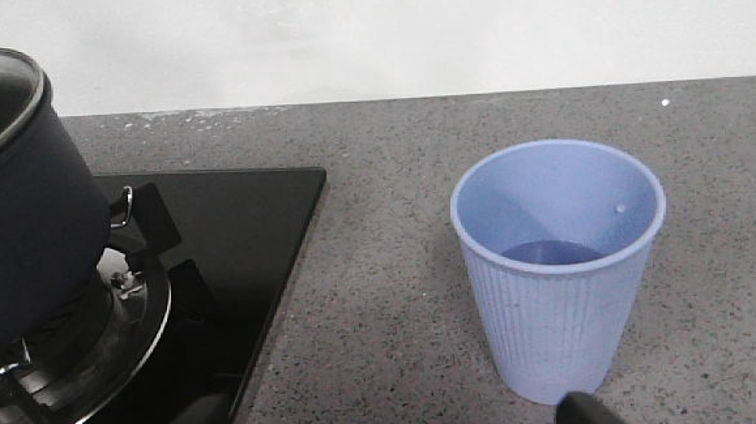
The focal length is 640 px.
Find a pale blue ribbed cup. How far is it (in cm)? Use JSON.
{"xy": [558, 268], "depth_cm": 22.9}
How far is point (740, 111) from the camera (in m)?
0.45
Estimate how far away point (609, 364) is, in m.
0.30
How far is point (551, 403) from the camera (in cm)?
30.9
